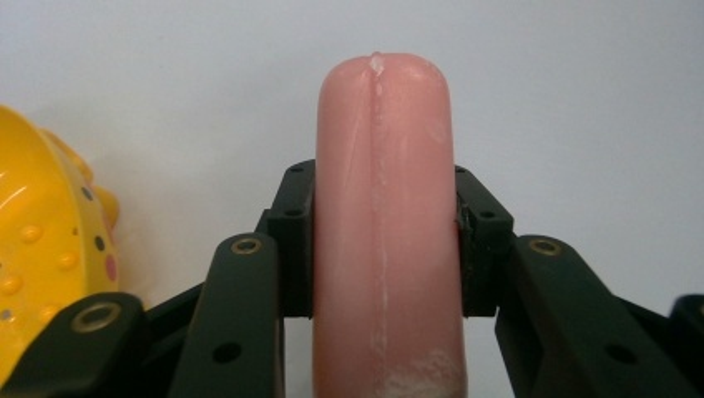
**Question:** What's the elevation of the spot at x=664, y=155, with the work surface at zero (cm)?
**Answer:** 0.0 cm.

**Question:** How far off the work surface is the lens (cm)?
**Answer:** 17.9 cm.

